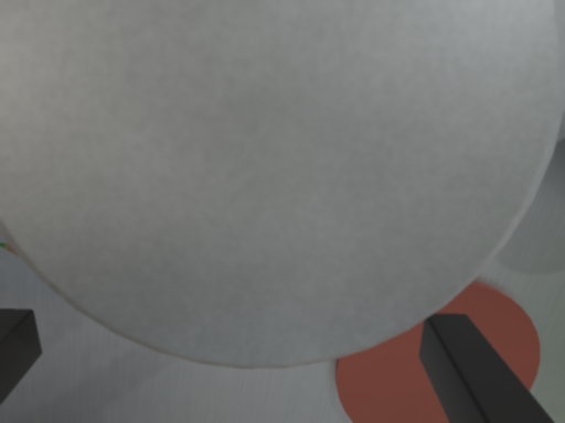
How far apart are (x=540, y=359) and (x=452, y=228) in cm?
18.4

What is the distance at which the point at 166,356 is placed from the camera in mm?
192

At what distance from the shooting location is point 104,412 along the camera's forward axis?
201 millimetres

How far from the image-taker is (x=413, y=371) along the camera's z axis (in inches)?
7.71

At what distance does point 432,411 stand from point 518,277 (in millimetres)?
76

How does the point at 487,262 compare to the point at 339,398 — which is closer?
the point at 487,262

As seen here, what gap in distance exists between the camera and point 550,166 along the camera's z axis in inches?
6.63

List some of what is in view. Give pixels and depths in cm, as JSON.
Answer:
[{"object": "coaster", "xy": [401, 376], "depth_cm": 19.6}, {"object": "can", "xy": [272, 162], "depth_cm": 5.0}]

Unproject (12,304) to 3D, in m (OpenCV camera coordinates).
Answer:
(-0.112, 0.039, 0.179)

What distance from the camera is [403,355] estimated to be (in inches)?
7.57

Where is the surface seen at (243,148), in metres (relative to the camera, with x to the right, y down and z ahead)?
(-0.004, -0.007, 0.049)

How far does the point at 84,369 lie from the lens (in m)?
0.192

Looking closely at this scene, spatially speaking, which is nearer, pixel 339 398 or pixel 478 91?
pixel 478 91

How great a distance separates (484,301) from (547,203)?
0.047m

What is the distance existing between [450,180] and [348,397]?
173 millimetres

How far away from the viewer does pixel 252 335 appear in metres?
0.058

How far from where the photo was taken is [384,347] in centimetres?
19.0

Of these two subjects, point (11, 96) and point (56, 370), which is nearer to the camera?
point (11, 96)
